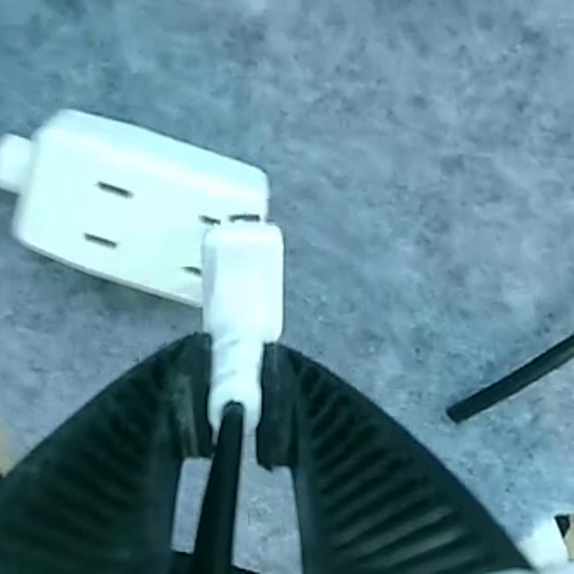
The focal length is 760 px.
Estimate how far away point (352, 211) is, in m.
0.175
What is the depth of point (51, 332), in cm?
18.9
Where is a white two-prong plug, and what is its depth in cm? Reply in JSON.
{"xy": [243, 267], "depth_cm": 13.6}
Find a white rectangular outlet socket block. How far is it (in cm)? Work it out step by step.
Position in the image: (131, 209)
Opposite edges: (100, 276), (149, 131)
Size in pixels = √((149 − 100)² + (276 − 131)²) = 153 px
Real size ≈ 3.2 cm
Distance = focal length × real size ÷ size in pixels = 760 × 3.2 ÷ 153 = 15.9 cm
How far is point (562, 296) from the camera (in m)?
0.183
